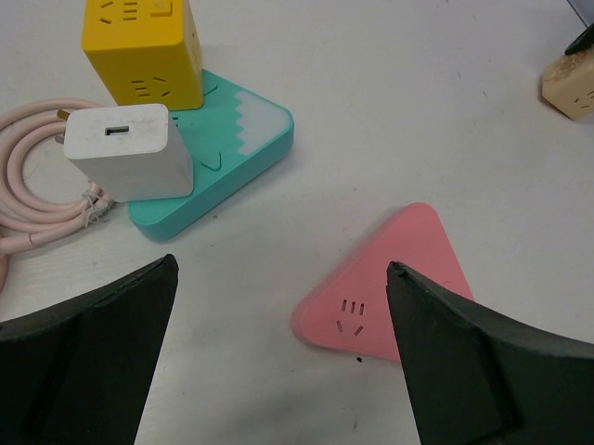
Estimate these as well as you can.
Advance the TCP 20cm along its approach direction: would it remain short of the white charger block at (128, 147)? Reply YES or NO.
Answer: NO
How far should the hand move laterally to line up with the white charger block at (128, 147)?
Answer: left 8.2cm
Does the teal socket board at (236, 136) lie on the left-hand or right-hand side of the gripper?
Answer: left
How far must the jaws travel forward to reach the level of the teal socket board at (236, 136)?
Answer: 13.2cm
